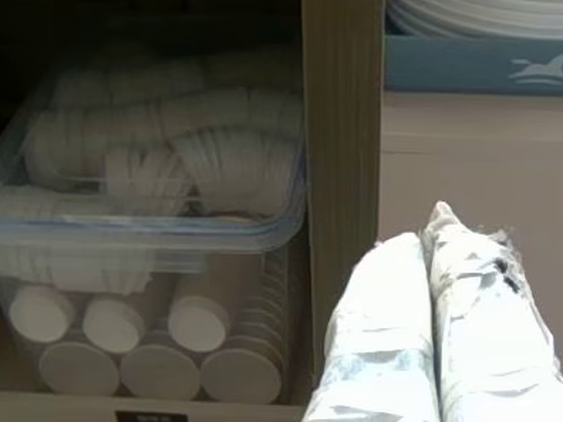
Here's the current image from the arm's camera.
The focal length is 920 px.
deeper of the surface at (x=282, y=85) and the surface at (x=539, y=208) ... The surface at (x=282, y=85)
Euclidean distance the surface at (x=233, y=172) to the surface at (x=539, y=208) ... 33 centimetres
camera depth of the surface at (x=178, y=328) ... 86 centimetres
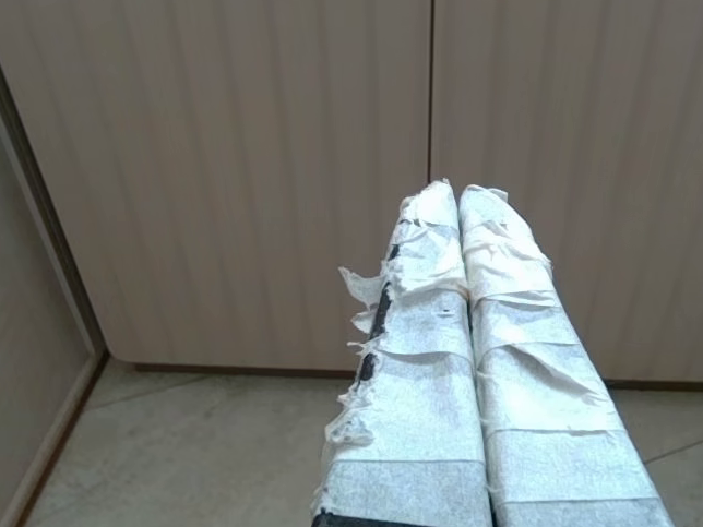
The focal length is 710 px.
deeper of the surface at (x=131, y=452) and the surface at (x=370, y=196) ... The surface at (x=131, y=452)
Euclidean distance the surface at (x=115, y=523) to the surface at (x=163, y=103) ... 50 centimetres
camera depth of the surface at (x=252, y=242) ... 83 centimetres
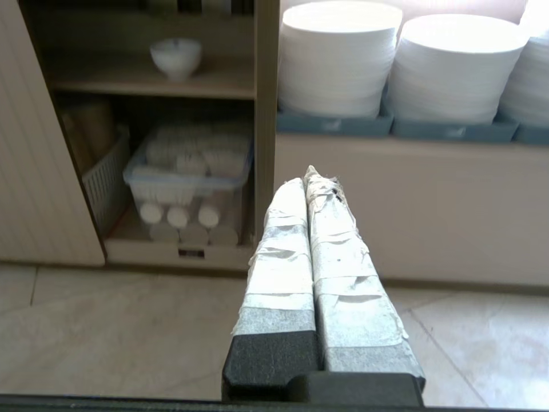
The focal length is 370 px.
Euclidean distance the surface at (x=168, y=76) to the surface at (x=194, y=256) ... 45 centimetres
camera depth of the surface at (x=184, y=322) ... 92 centimetres
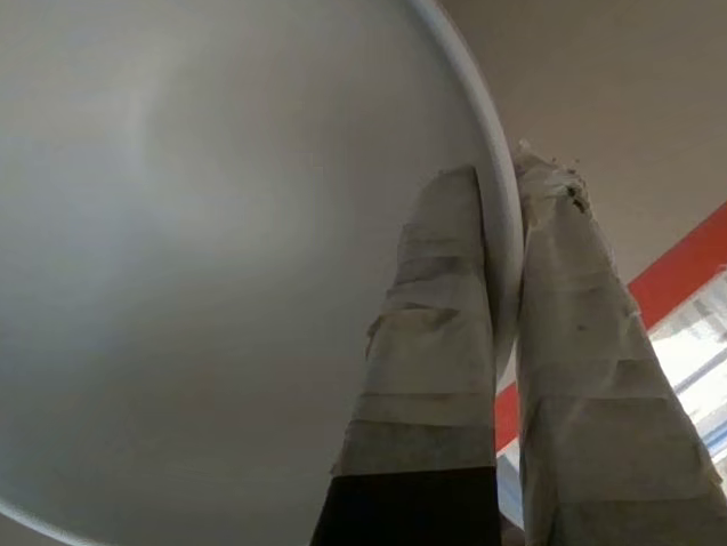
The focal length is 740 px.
Euclidean distance the surface at (x=691, y=254) to the surface at (x=538, y=107) ... 4 centimetres
camera depth of the surface at (x=538, y=107) ... 15 centimetres
